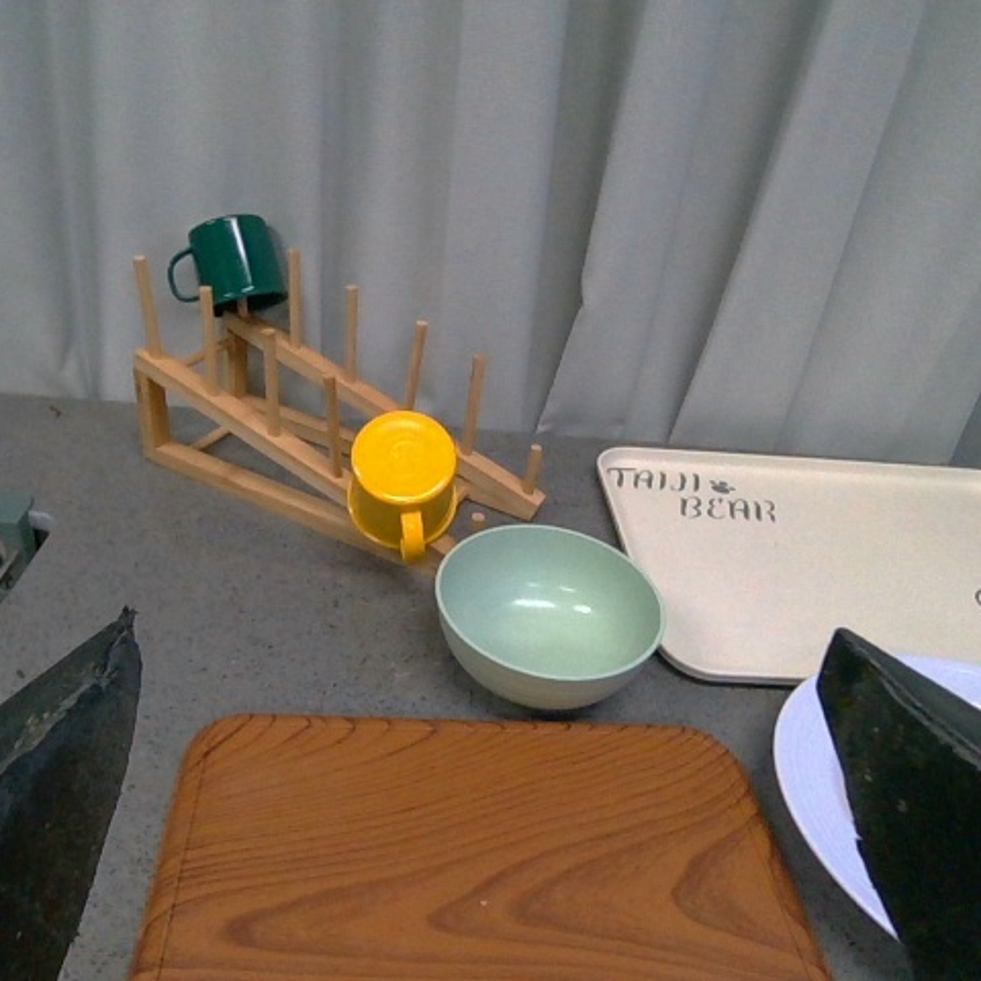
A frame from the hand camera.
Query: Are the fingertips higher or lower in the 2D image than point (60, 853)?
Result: In the 2D image, the fingertips appear higher than point (60, 853).
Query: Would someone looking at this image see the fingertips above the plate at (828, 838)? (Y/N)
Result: Y.
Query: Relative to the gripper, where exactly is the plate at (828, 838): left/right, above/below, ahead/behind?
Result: 19.8cm right, 26.8cm down and 17.7cm forward.
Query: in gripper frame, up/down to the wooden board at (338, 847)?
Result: Go 27.4cm down.
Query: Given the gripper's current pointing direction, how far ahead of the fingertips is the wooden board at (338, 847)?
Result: That'd be 17.8cm.
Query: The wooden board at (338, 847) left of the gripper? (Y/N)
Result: Y.
